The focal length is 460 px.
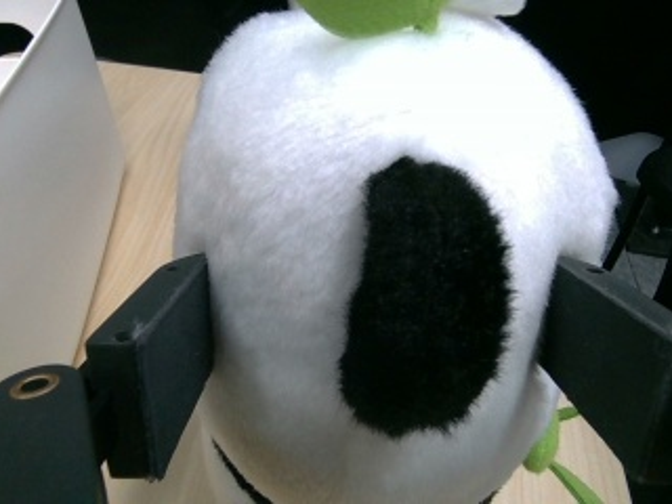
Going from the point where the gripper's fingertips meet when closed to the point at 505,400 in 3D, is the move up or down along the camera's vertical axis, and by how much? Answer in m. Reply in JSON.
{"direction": "down", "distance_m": 0.021}

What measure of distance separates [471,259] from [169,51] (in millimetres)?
1581

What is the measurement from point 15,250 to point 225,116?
0.155 metres

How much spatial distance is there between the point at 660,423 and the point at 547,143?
6.2 centimetres

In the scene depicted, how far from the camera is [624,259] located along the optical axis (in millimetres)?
1272

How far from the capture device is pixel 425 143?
0.079m

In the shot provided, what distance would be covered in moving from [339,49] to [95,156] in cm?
25.8

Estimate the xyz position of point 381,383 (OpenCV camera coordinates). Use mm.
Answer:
(8, 23, 79)

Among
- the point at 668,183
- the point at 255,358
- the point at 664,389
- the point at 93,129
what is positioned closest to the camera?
the point at 664,389

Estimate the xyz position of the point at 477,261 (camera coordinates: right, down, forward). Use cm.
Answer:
(2.4, 0.2, 7.8)

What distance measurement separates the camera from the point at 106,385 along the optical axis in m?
0.065

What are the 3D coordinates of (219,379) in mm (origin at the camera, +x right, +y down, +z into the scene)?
(-24, 27, 95)

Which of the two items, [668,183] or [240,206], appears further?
[668,183]

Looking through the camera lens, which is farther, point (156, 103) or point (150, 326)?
point (156, 103)

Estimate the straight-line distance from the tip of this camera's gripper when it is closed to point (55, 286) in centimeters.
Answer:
20.0

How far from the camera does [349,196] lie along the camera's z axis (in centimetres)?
7.8

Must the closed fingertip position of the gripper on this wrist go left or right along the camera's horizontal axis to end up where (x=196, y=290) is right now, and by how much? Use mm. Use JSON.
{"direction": "left", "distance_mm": 36}

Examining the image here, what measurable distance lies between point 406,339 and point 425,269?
0.040ft

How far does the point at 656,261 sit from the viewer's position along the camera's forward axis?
1274 millimetres

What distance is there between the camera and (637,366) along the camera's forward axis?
0.070m

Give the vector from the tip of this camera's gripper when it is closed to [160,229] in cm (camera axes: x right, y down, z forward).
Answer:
(-14.2, -2.4, 22.9)

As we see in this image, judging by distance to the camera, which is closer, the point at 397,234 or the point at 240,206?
the point at 397,234

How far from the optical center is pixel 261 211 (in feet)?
0.318

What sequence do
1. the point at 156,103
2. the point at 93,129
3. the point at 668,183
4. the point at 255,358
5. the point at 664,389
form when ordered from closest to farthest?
1. the point at 664,389
2. the point at 255,358
3. the point at 93,129
4. the point at 668,183
5. the point at 156,103

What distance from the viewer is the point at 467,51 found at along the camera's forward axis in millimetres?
104

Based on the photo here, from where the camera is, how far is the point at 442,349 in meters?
0.078
